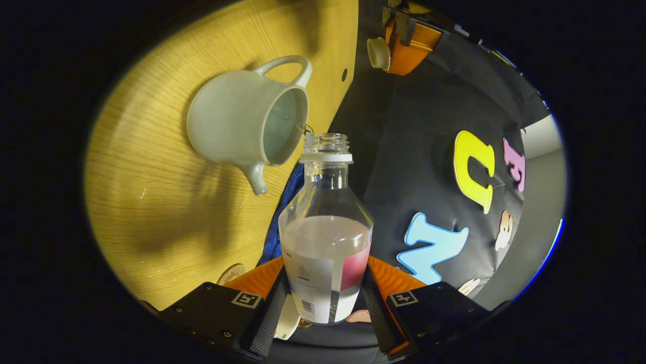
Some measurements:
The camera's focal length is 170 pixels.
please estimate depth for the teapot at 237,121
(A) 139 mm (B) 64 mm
(B) 64 mm
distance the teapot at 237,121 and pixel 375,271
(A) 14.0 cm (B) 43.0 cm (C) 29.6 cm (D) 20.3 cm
(A) 14.0 cm
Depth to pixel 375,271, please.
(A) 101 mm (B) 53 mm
(A) 101 mm
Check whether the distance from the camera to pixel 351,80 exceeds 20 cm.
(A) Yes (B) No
(A) Yes
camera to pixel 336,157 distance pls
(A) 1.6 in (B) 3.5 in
(B) 3.5 in
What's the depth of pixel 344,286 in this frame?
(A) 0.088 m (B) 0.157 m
(A) 0.088 m
